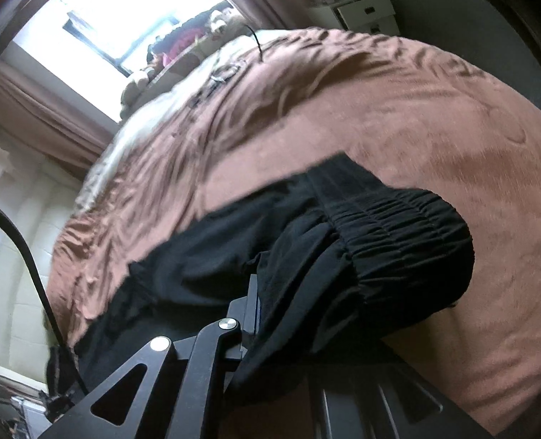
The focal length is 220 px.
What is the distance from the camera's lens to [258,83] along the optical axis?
12.71 inches

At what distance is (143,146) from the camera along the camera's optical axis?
2.428 feet

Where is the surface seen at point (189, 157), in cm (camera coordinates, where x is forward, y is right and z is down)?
(38.6, -14.9, -11.6)

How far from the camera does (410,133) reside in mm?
166

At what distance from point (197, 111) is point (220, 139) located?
0.23m

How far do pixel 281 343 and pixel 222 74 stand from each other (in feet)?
2.27

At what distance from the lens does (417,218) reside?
84 mm

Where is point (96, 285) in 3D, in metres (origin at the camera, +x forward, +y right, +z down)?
(0.509, -0.536, 0.198)

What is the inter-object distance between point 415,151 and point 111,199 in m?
0.99

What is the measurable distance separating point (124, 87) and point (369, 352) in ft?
5.82

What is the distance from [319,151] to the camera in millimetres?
218

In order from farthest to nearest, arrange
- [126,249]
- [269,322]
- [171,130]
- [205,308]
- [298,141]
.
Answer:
1. [171,130]
2. [126,249]
3. [298,141]
4. [205,308]
5. [269,322]

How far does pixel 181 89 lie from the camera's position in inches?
34.96

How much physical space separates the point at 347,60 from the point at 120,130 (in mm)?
1423

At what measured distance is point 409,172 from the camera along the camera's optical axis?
0.499 ft

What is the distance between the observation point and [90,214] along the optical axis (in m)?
0.87

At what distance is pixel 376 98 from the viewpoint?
21.0cm

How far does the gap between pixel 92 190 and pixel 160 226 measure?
106.1cm

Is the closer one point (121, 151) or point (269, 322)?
point (269, 322)

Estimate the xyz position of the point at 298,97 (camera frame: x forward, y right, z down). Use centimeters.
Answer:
(28.5, 4.1, -17.6)

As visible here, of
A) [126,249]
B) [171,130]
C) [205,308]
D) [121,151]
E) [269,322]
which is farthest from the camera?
[121,151]

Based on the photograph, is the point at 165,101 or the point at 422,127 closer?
the point at 422,127
